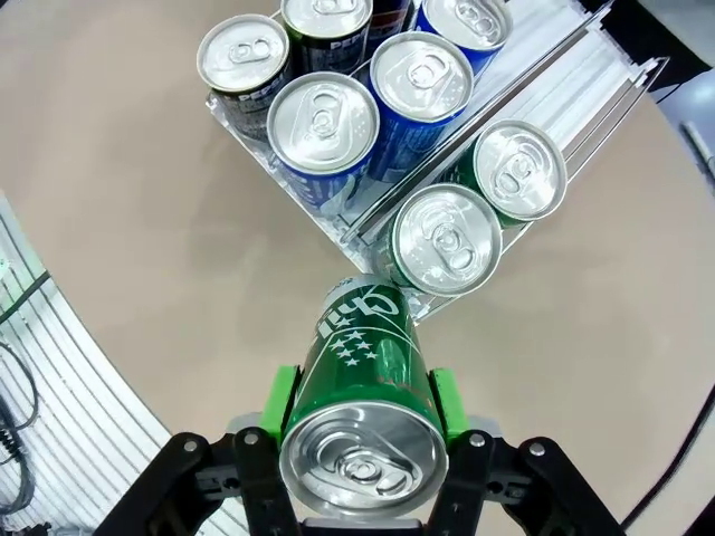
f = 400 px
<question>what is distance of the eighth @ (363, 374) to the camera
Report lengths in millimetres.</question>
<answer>Depth: 110 millimetres.</answer>
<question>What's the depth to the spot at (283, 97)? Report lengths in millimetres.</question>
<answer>The spot at (283, 97) sits about 175 millimetres away.</answer>
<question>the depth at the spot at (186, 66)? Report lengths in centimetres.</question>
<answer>Roughly 31.0 centimetres.</answer>
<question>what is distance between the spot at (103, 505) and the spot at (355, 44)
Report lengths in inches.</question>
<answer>roughly 25.3 inches</answer>
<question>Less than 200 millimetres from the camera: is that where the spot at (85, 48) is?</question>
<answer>no</answer>
